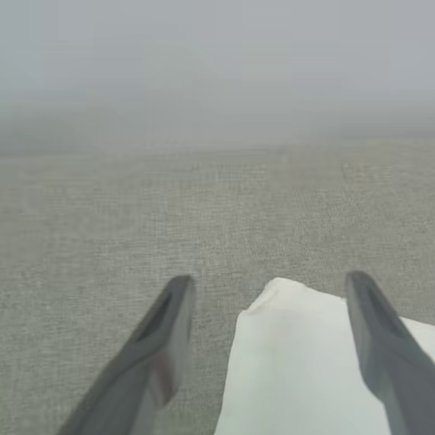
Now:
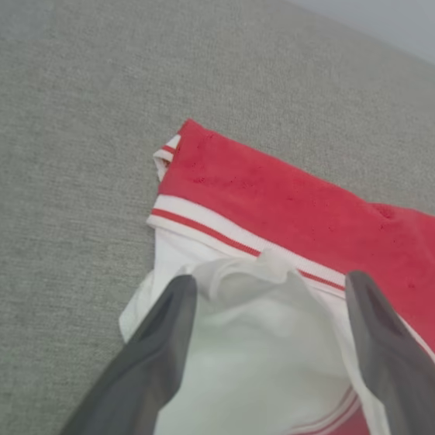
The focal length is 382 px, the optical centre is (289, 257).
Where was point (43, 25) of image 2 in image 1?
out of view
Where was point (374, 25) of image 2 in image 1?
[421, 89]
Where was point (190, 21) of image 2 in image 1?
hidden
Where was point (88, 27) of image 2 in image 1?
out of view
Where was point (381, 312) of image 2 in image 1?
on the gripper
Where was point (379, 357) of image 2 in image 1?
on the gripper
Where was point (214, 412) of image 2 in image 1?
out of view
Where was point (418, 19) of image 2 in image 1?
out of view
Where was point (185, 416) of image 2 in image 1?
out of view
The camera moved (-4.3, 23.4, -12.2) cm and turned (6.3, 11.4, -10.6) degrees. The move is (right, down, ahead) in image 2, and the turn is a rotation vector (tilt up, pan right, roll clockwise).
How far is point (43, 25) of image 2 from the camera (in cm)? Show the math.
Match in image 1: out of view, so can't triangulate
Depth by eye ≈ 23.1 cm
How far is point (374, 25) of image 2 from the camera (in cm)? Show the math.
Match in image 1: (421, 89)
Lens distortion: small
With the camera's turn undone = (421, 89) rotated by (-6.3, -11.4, 10.6) degrees = (360, 162)
Shift in y = 162 - 25 = 137 px
Pixels from centre = 162 - 257 = -95 px
Depth = (focal length × move down - pixels from centre × move ahead) / shift = (382 × 23.4 - (-95) × (-12.2)) / 137 = (8938.8 - 1159) / 137 = 7779.8 / 137 = 56.8 cm
